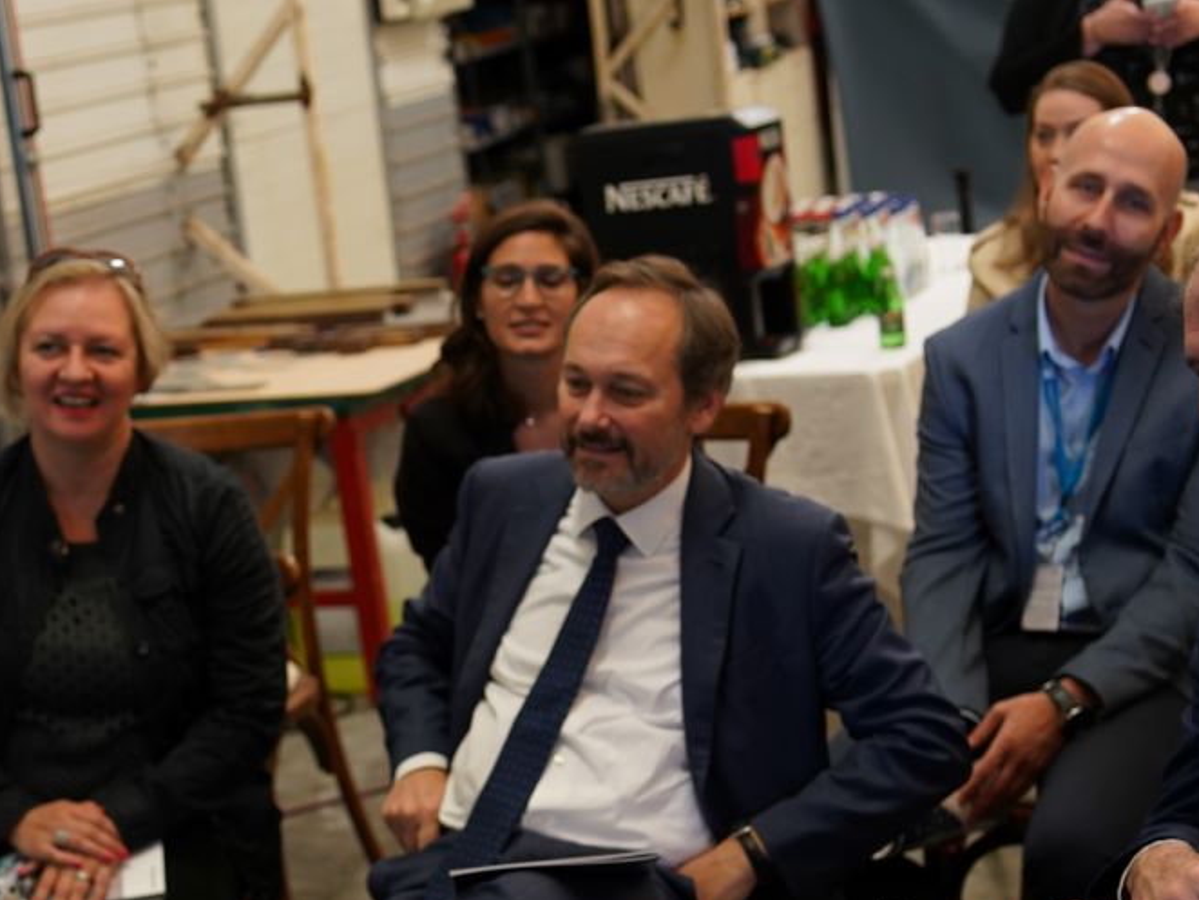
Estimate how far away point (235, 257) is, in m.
7.117
